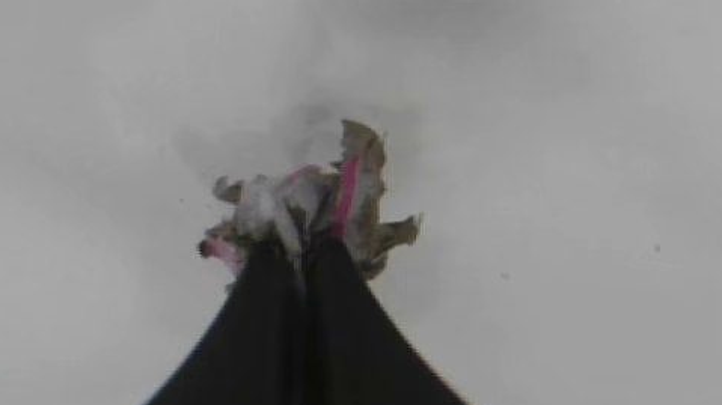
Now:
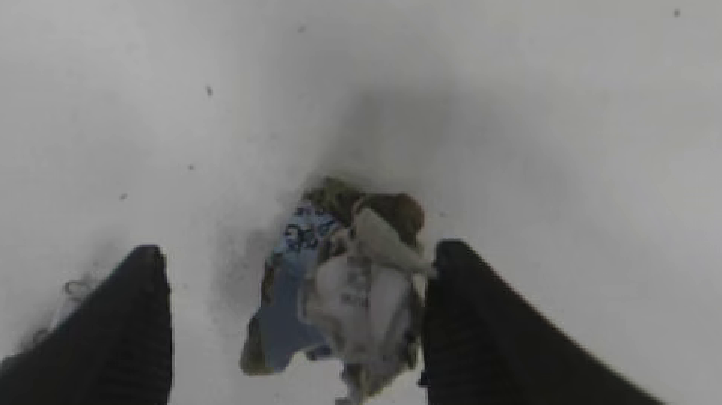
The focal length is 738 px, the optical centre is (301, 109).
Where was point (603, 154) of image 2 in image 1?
out of view
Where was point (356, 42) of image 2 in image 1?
out of view
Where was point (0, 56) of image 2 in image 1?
out of view
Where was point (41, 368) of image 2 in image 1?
on the gripper
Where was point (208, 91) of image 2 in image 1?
out of view
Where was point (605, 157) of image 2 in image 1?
out of view
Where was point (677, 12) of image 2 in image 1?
out of view
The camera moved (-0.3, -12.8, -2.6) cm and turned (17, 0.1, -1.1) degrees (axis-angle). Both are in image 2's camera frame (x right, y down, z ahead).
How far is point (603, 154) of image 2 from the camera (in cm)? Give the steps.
Match in image 1: out of view, so can't triangulate
Estimated depth ≈ 14.5 cm
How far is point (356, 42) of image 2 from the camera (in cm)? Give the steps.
Match in image 1: out of view, so can't triangulate
Estimated depth ≈ 14.2 cm
